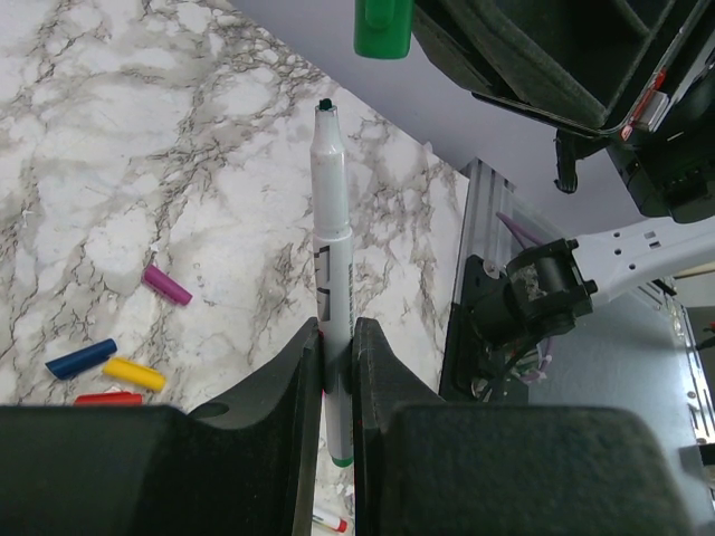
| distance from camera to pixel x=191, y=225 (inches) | 16 |
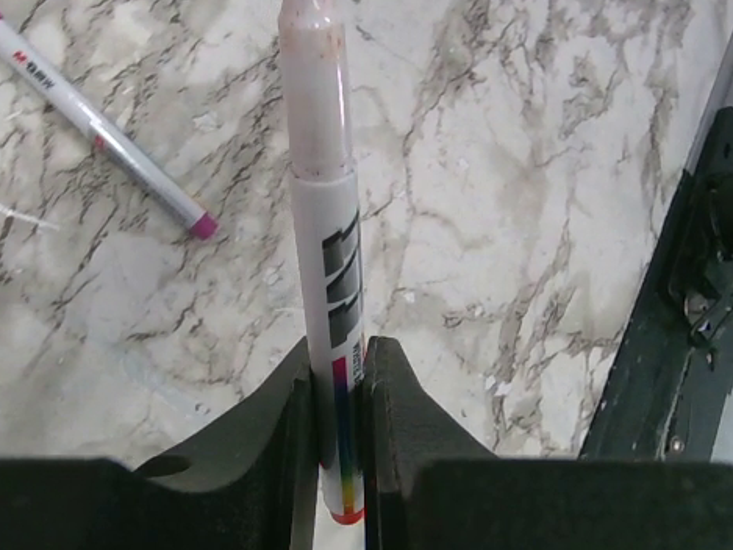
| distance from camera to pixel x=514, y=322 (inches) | 13 |
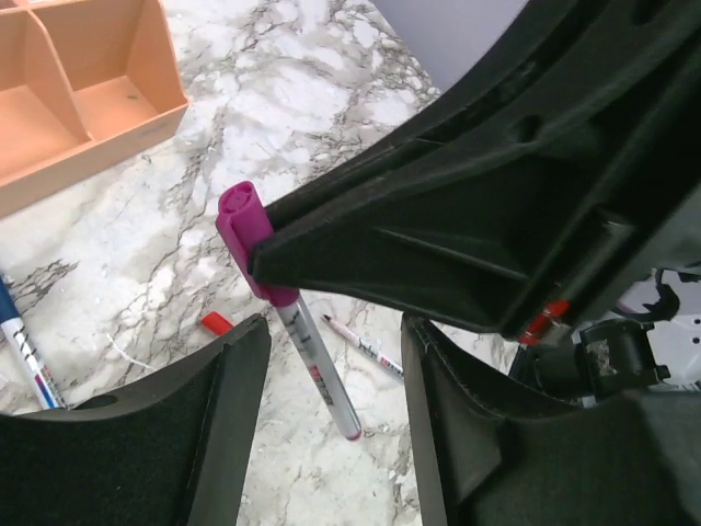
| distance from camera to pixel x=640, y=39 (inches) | 4 |
